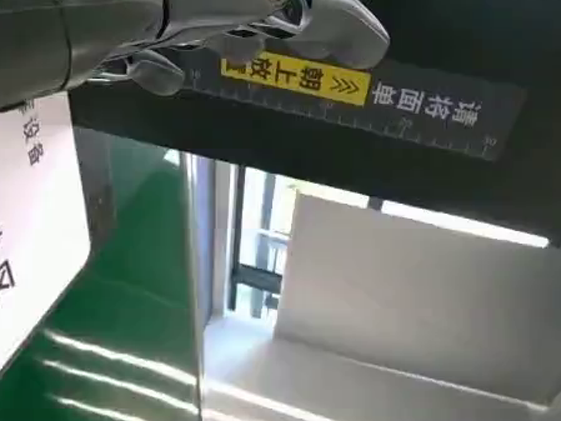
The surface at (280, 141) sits 327 millimetres from the camera.
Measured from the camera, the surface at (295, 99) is 308 millimetres away.
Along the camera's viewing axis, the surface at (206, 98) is 324 millimetres out.
